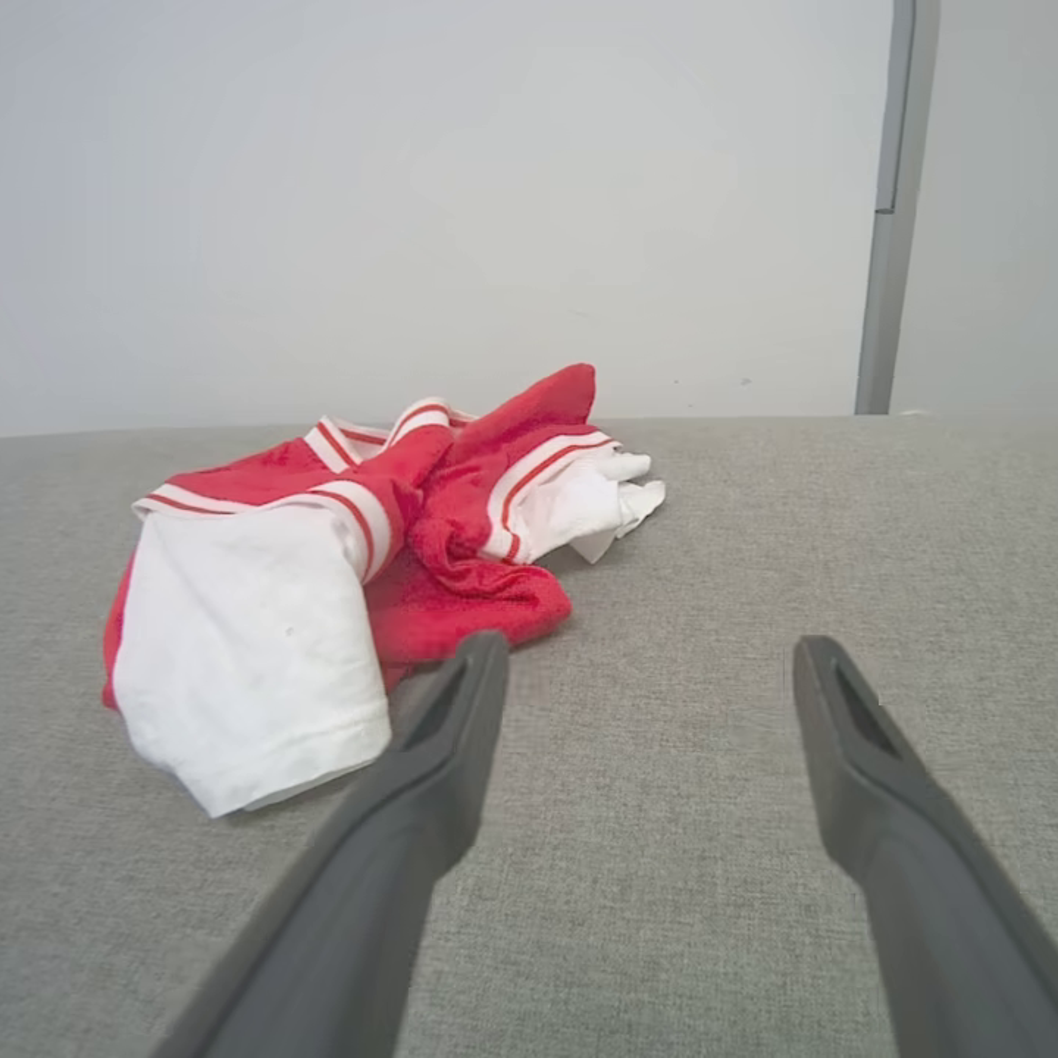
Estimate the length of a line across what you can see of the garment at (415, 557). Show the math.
Actual span: about 23.7 cm
Edges: (105, 689), (647, 459)
Apparent span = sqrt((647 - 105)^2 + (689 - 459)^2) = 589 px
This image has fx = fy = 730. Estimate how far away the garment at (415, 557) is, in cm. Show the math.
Depth = focal length * actual span / apparent span = 730 * 23.7 / 589 = 29.4 cm
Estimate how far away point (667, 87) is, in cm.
55.5
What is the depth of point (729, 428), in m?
0.448
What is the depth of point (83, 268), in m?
0.648
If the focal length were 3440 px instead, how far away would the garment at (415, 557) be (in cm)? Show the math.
Depth = focal length * actual span / apparent span = 3440 * 23.7 / 589 = 138.4 cm
